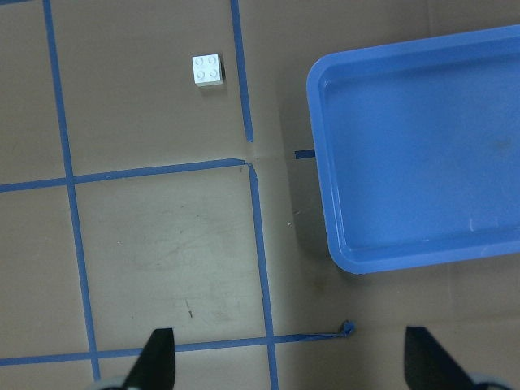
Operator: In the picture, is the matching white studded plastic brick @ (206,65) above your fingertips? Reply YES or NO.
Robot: YES
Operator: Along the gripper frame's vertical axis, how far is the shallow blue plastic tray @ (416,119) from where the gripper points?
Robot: 117 mm up
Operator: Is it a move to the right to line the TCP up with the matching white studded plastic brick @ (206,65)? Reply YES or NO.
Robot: NO
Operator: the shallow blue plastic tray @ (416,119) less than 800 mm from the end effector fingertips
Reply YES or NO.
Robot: YES
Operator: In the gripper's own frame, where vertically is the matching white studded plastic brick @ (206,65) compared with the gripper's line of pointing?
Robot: 183 mm up
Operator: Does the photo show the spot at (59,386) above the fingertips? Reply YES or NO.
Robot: NO
